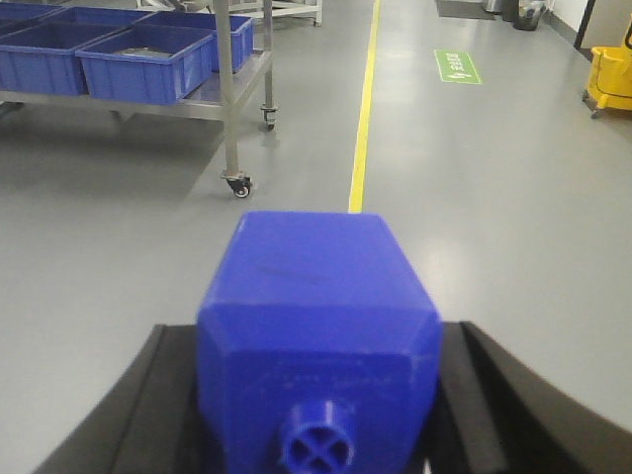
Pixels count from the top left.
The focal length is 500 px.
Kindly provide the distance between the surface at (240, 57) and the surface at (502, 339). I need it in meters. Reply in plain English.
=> It's about 1.57m.
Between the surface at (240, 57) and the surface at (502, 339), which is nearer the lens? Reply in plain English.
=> The surface at (502, 339) is nearer the lens.
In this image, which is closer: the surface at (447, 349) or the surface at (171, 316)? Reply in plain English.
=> The nearer one is the surface at (447, 349).
